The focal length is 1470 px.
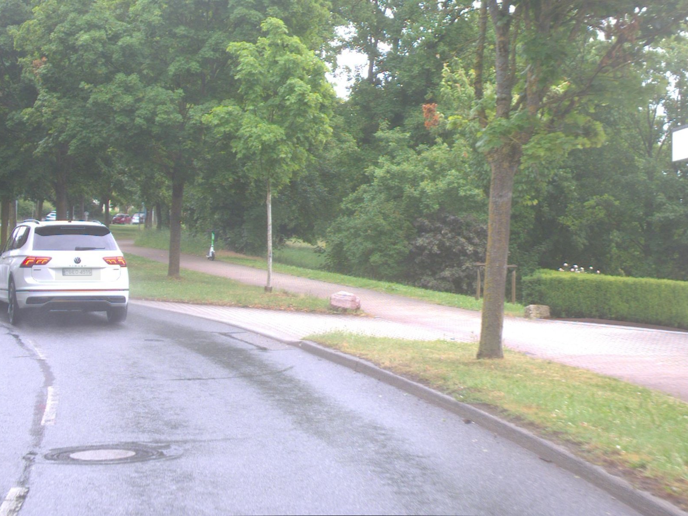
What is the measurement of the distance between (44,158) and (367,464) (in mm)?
36647

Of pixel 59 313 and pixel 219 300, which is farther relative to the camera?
pixel 219 300

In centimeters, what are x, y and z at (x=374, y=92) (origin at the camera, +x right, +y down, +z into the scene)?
(128, -685, 6136)

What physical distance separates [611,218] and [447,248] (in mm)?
17969

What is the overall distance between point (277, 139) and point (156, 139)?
477 cm

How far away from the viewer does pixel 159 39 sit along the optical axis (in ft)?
116

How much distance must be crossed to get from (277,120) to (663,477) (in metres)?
23.8

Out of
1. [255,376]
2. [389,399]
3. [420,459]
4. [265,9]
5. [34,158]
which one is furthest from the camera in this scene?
[34,158]

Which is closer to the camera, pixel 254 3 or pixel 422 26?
pixel 254 3

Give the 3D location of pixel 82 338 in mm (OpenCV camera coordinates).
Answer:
(-3543, 1086, 19996)

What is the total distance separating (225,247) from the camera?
5715cm

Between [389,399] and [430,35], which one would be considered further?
[430,35]

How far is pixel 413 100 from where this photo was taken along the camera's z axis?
62752mm

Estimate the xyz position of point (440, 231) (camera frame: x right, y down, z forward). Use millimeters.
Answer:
(3459, -951, 52618)

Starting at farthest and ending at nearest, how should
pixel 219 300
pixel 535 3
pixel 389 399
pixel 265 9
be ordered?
pixel 265 9
pixel 219 300
pixel 535 3
pixel 389 399

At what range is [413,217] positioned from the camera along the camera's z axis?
53045mm

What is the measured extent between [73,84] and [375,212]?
18.7 metres

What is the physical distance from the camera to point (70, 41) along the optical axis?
34.5 metres

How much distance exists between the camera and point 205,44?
35.3 m

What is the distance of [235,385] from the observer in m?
14.4

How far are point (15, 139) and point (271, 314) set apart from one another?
22.3m

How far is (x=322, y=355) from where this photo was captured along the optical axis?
17.7 metres

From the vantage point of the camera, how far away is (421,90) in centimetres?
6021
